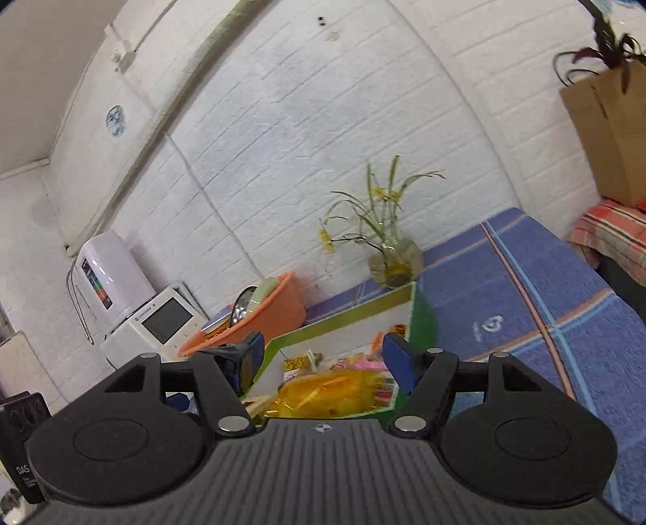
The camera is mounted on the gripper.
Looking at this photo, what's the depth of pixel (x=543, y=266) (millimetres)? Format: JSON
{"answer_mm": 315}

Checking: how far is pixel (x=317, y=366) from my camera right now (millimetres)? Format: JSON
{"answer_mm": 451}

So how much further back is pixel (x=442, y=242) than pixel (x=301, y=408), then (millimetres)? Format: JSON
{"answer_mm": 374}

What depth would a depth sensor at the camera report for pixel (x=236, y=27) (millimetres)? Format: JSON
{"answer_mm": 526}

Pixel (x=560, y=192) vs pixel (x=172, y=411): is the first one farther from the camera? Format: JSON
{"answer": true}

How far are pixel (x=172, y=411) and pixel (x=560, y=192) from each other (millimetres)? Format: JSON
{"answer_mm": 712}

